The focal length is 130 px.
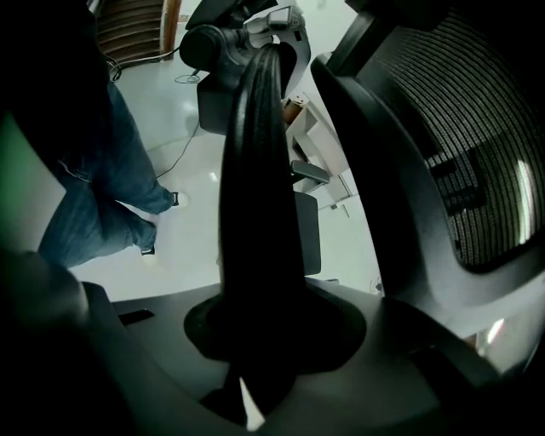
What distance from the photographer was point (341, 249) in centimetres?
150.3

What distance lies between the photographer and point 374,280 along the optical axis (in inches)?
65.63

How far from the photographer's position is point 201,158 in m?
1.03

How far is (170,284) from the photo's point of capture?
684mm

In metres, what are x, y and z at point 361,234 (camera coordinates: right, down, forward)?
(1.333, 0.297, 1.748)

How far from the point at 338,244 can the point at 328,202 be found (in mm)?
614

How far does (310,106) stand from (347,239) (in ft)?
5.24

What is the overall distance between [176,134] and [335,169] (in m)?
1.51

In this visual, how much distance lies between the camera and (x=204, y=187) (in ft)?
3.29

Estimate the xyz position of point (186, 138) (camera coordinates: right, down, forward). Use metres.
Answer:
(-0.679, -0.591, 0.784)

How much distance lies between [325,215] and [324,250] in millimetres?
429

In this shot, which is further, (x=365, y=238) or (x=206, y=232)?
(x=365, y=238)

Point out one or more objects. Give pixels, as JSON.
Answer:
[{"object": "mesh", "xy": [464, 144]}]

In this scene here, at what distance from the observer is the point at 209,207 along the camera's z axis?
3.225ft

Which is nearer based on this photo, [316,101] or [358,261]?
[316,101]

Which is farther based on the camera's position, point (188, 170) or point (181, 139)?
point (188, 170)

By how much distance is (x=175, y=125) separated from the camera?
0.75 metres

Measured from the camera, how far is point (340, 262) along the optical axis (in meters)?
1.44
